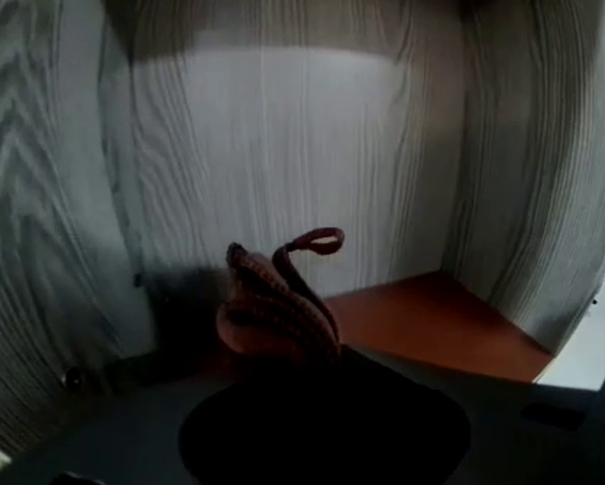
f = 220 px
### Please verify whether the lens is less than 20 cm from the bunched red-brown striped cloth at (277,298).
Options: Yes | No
Yes

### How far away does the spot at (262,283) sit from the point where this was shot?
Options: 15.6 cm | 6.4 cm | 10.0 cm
10.0 cm

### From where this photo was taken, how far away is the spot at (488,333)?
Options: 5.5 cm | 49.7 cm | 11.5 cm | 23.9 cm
11.5 cm

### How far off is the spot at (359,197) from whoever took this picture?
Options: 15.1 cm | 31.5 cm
15.1 cm

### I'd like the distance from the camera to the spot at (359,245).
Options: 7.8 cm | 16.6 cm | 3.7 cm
16.6 cm

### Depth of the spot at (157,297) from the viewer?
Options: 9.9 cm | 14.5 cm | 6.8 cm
14.5 cm

